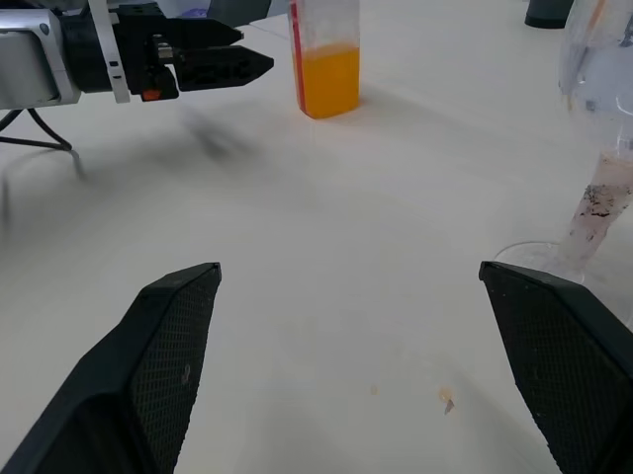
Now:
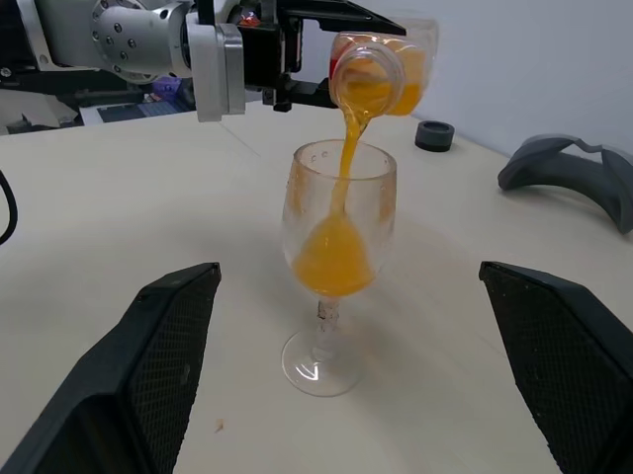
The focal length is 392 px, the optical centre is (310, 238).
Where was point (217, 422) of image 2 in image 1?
[420, 399]
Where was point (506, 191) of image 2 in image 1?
out of view
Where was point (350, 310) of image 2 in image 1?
[548, 220]
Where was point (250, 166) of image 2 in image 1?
hidden
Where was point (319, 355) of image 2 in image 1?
hidden
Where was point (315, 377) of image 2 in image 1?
hidden
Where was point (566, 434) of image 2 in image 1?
on the gripper
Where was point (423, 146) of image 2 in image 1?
[540, 24]
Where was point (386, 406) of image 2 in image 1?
out of view
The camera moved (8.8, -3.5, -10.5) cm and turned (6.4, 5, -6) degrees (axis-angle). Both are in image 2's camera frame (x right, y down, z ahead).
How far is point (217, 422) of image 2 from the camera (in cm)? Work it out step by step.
Same point in image 1: (420, 399)
Lens distortion: small
With the camera's turn undone = (420, 399) rotated by (-6.4, -5, 6) degrees = (369, 459)
Shift in x = 369 − 217 = 152 px
Pixels from centre = 369 − 310 = 59 px
Depth = (focal length × move right − pixels from centre × move ahead) / shift = (392 × 8.8 − 59 × (-10.5)) / 152 = (3449.6 − (-619.5)) / 152 = 4069.1 / 152 = 26.8 cm
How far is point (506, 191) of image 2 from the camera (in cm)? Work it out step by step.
Same point in image 1: out of view, so can't triangulate
Estimated depth ≈ 55.0 cm
